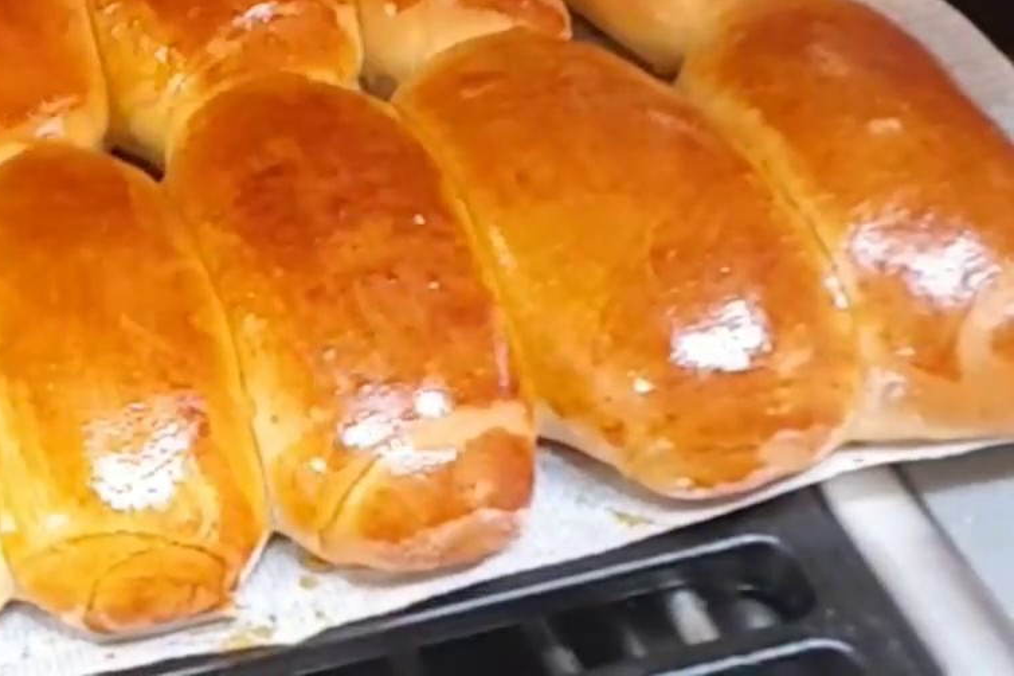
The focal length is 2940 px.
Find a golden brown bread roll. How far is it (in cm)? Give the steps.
Location: (356, 327)
Opposite edges: (259, 79), (453, 565)
Span in the image = √((453 − 259)² + (565 − 79)²) = 523 px
Physical span ≈ 11.5 cm
Depth = focal length × physical span / span in the image = 2940 × 11.5 / 523 = 64.6 cm
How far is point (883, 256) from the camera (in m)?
0.66
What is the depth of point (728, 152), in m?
0.68
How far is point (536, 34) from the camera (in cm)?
71.9
